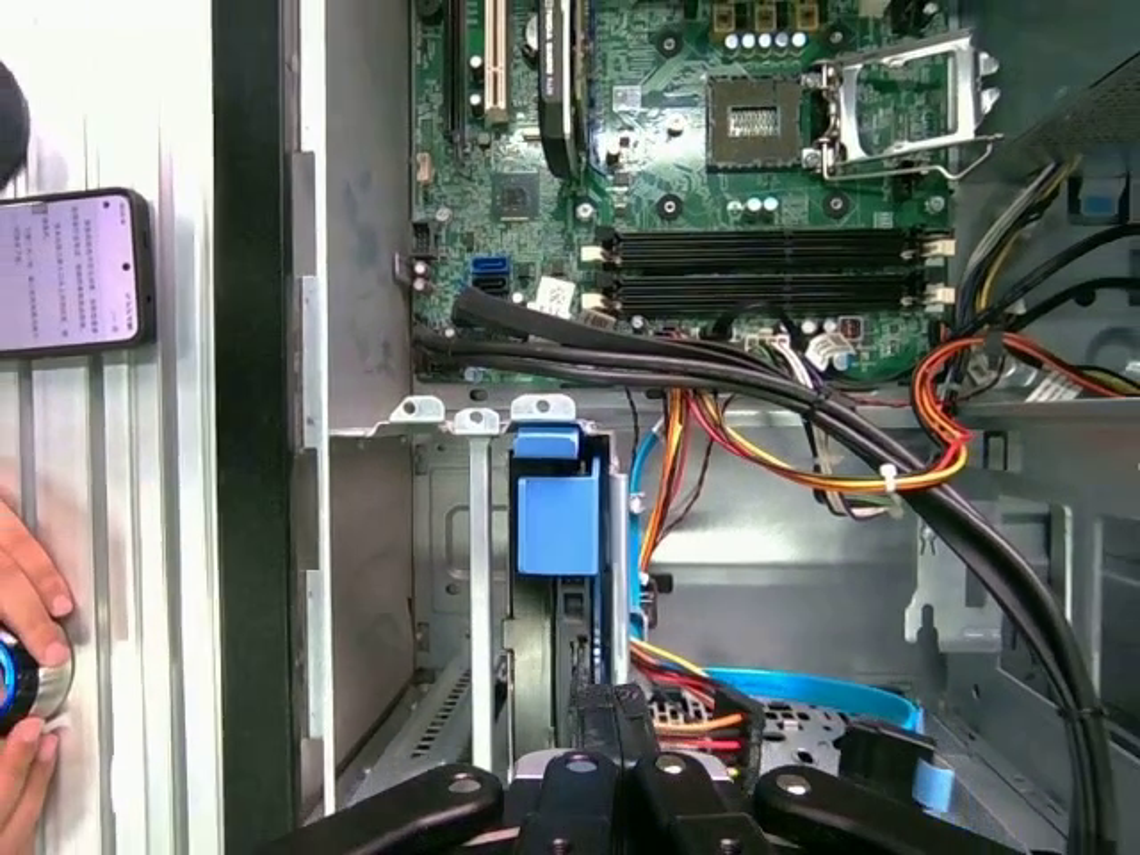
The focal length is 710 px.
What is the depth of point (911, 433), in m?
0.31
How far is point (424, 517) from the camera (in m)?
0.35
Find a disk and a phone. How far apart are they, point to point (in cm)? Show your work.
Disk: pixel (549, 517), depth ≈ 18.8 cm
Phone: pixel (72, 268), depth ≈ 34.9 cm
Offset across the image ≈ 26.6 cm
Depth offset = 34.9 - 18.8 = 16.1 cm
Straight-line distance = √(offset across the image² + depth offset²) = √(26.6² + 16.1²) = 31.1 cm
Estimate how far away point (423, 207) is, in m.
0.33
